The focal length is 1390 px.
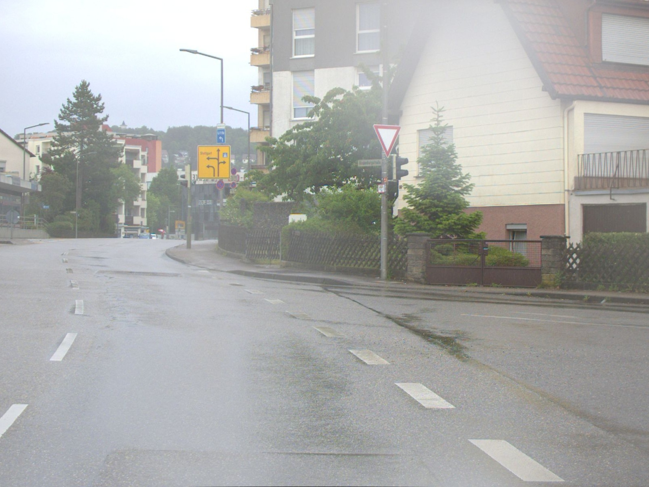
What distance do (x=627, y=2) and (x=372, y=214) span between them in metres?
8.32

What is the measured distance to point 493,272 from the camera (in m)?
30.2

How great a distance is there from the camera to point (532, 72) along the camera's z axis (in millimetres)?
34155

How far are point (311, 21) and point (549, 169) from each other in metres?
32.8

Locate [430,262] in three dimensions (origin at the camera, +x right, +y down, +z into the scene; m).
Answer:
(2.38, 0.42, 31.16)

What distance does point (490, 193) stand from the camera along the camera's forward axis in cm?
3567

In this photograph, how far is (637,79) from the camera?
33794 millimetres

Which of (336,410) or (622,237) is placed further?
(622,237)

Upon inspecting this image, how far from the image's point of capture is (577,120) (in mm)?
32773

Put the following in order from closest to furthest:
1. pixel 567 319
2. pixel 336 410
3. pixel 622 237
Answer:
pixel 336 410 → pixel 567 319 → pixel 622 237

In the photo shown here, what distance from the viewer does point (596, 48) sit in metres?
33.9

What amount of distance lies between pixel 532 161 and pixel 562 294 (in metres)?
7.90

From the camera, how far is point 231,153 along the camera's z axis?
62.3 meters

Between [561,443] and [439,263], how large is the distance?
70.4ft

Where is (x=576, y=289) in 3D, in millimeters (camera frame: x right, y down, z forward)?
(5103, 939, 28288)

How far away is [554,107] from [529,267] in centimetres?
549

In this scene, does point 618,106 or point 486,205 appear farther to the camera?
point 486,205

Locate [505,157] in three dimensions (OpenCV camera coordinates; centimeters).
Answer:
(456, -216, 3514)

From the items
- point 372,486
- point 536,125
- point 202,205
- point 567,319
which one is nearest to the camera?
point 372,486

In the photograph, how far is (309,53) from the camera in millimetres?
64838

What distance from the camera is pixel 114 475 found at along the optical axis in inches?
321

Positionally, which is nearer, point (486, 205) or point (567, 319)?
point (567, 319)

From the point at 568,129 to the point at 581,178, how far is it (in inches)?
47.1
